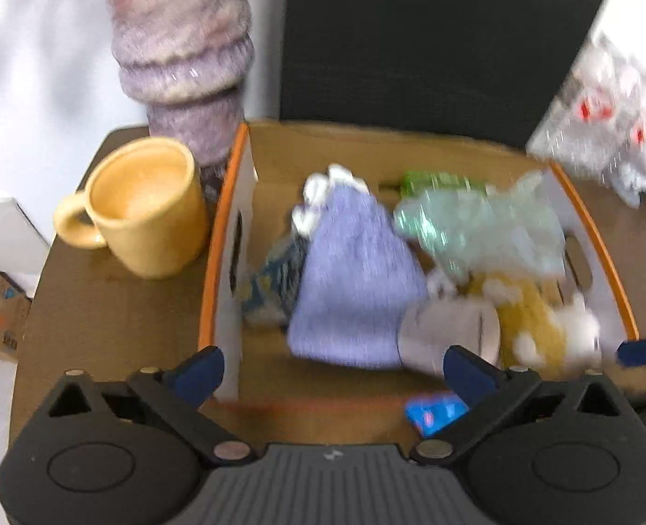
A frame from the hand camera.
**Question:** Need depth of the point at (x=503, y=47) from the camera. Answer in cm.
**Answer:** 21.4 cm

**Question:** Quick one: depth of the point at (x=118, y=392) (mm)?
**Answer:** 81 mm

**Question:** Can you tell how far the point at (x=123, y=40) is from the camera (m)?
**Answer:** 0.202 m

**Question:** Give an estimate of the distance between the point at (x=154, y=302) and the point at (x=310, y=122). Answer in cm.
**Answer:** 20.5 cm

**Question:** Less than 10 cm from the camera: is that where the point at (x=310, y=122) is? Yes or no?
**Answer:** no

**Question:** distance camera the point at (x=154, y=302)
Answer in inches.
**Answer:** 10.3 in

